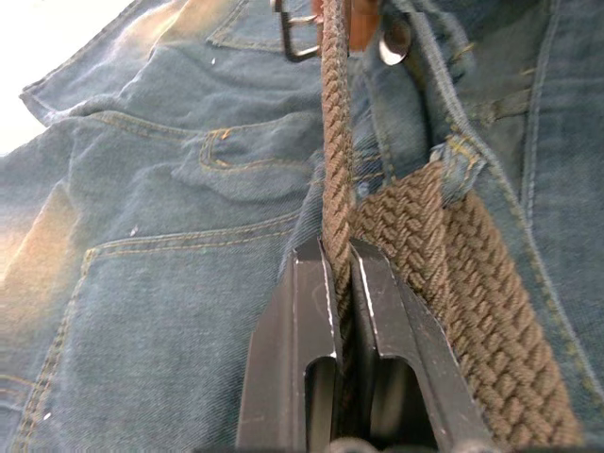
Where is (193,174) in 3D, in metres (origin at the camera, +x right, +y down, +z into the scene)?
(-0.065, -0.031, 0.226)

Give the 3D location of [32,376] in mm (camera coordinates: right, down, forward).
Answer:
(-146, 82, 200)

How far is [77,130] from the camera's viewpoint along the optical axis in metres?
0.276

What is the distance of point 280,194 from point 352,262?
124 millimetres

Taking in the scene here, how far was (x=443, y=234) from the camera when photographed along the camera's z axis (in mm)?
98

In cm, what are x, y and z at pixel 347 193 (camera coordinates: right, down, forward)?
(1.0, -0.7, 8.3)

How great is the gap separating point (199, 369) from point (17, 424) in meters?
0.108

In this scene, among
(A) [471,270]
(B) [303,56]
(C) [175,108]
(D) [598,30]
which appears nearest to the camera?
(A) [471,270]

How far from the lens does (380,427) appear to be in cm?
6.4

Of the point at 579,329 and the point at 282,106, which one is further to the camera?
the point at 282,106

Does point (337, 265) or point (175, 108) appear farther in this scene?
point (175, 108)

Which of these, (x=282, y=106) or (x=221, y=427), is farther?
(x=282, y=106)

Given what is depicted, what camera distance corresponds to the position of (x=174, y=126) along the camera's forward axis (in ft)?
0.845

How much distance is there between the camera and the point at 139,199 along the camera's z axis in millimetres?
235

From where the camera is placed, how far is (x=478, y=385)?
0.081 m

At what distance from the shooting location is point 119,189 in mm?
247

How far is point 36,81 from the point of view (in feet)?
1.396

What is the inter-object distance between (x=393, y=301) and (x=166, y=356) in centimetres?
14.5

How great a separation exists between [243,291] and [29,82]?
438 millimetres

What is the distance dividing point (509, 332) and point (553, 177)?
0.074 meters

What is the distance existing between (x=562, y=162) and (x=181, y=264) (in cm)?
17.8

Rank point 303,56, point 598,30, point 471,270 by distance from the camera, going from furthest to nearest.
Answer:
1. point 303,56
2. point 598,30
3. point 471,270

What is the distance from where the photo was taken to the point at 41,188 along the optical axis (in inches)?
11.05
